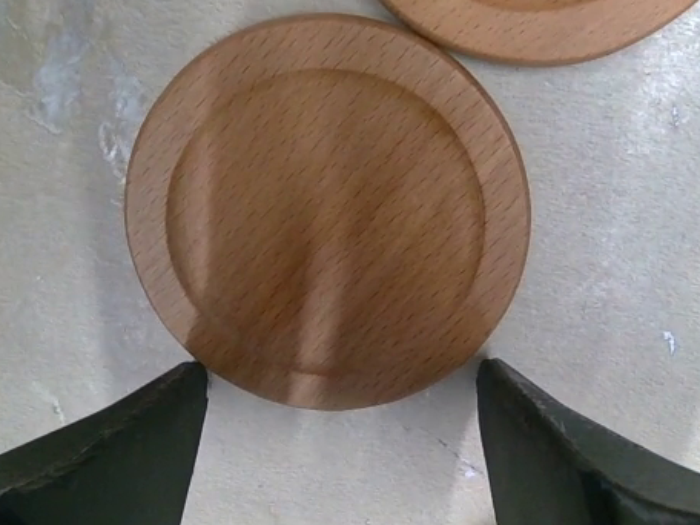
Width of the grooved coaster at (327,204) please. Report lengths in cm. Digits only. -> 8.8
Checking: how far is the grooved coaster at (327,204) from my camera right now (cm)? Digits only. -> 13.0
